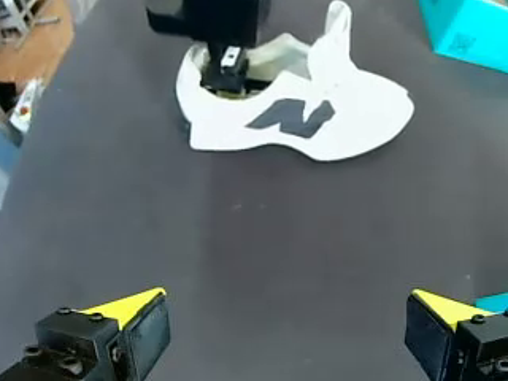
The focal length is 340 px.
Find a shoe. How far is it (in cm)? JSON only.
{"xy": [324, 108], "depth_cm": 36.6}
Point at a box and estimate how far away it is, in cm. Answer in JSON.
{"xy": [491, 13], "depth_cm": 41.5}
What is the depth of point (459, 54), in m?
0.514
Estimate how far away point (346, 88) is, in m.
0.364
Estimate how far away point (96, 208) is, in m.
0.361
